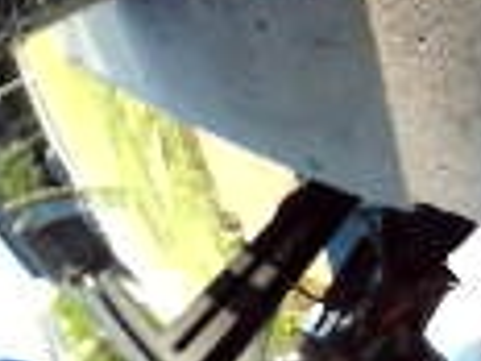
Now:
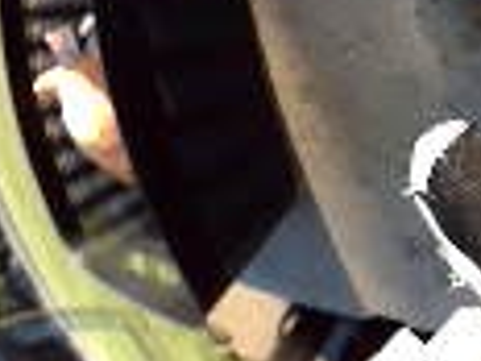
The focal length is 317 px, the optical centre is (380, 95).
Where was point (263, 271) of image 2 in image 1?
[234, 102]
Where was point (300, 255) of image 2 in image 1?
[294, 54]
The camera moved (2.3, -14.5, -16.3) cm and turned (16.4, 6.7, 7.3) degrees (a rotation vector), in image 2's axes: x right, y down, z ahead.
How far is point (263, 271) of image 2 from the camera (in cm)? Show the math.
In image 1: (234, 102)
Lens distortion: too large to triangulate
Estimated depth ≈ 35.7 cm
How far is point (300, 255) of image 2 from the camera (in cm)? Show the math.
In image 1: (294, 54)
Lens distortion: too large to triangulate
Estimated depth ≈ 32.3 cm
